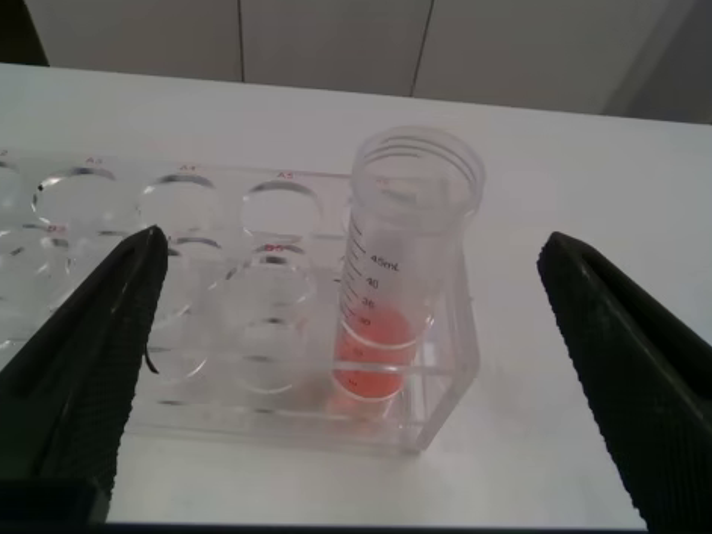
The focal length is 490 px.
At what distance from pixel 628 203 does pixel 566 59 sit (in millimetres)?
672

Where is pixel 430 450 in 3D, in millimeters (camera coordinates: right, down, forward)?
(29, 72, 196)

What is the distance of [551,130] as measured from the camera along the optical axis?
1.115 feet

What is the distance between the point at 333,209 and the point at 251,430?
92 millimetres

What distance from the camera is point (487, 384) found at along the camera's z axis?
217 mm

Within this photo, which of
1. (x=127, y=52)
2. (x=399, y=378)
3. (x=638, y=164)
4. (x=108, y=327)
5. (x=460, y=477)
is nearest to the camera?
(x=108, y=327)

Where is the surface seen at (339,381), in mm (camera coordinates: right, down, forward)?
(-6, 41, 174)

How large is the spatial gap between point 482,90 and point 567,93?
144mm

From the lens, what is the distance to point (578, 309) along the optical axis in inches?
4.44

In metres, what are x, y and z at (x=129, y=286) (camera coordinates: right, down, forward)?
(-0.047, 0.004, 0.097)

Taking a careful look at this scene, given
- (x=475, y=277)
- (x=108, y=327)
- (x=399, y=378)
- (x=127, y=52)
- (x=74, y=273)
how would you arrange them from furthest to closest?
1. (x=127, y=52)
2. (x=475, y=277)
3. (x=399, y=378)
4. (x=74, y=273)
5. (x=108, y=327)

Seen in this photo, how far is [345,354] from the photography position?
0.16 metres

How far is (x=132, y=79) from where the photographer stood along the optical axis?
1.081 feet

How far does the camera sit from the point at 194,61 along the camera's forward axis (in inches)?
35.58

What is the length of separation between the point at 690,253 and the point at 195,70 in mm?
890

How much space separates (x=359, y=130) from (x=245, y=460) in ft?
0.71

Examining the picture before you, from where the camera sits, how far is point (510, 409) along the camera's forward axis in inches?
8.31

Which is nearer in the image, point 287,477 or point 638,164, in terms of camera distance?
point 287,477

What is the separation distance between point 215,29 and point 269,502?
2.897ft

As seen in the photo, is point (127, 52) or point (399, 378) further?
point (127, 52)

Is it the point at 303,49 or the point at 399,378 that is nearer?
the point at 399,378

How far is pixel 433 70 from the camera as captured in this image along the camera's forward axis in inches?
36.26

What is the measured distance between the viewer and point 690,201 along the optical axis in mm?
310
